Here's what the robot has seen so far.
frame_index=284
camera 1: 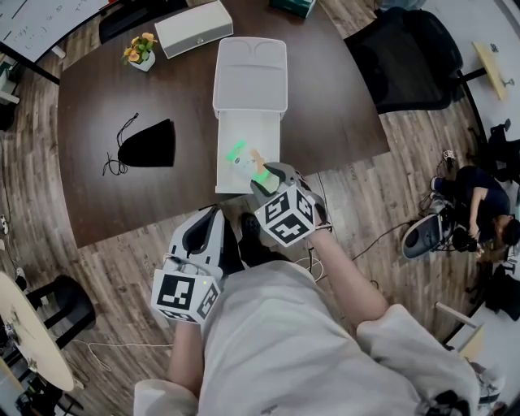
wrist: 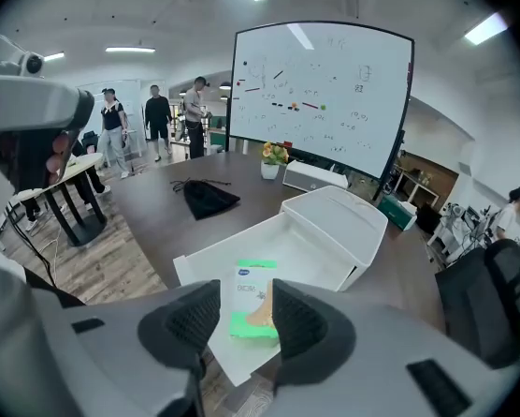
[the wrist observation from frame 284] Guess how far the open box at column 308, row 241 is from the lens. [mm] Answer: Around 272 millimeters.
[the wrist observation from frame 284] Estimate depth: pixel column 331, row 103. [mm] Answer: Around 675 millimeters.
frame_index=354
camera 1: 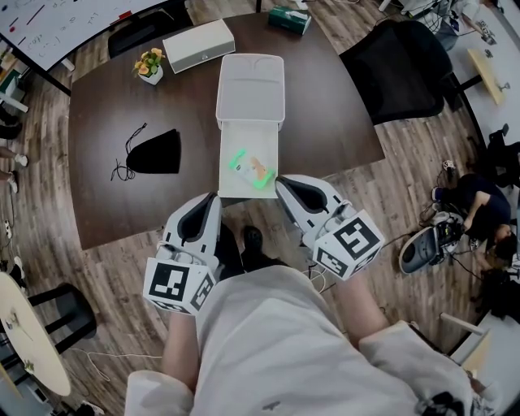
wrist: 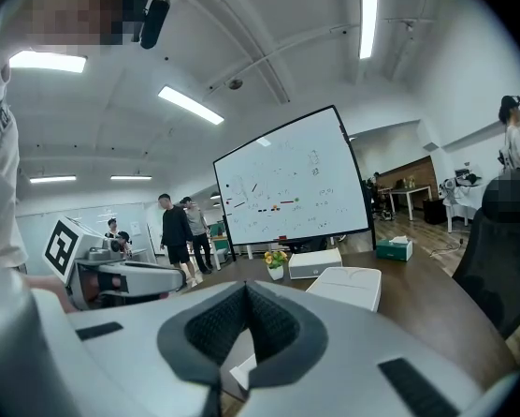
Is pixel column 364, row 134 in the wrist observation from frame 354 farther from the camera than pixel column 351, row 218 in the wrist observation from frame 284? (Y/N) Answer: Y.
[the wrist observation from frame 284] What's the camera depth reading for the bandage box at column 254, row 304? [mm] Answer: Around 165 millimeters.
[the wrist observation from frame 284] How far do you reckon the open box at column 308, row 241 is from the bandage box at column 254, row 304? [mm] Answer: Around 159 millimeters.
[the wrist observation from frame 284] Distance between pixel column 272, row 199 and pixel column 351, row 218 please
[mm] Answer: Around 247 millimeters.
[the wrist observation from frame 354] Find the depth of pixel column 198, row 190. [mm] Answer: Around 4101 millimeters.
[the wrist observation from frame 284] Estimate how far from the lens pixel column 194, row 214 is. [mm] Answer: Around 343 millimeters.
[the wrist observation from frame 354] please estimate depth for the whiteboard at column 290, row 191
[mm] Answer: Around 1052 millimeters.
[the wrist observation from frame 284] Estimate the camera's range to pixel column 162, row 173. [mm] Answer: Around 535 millimeters.
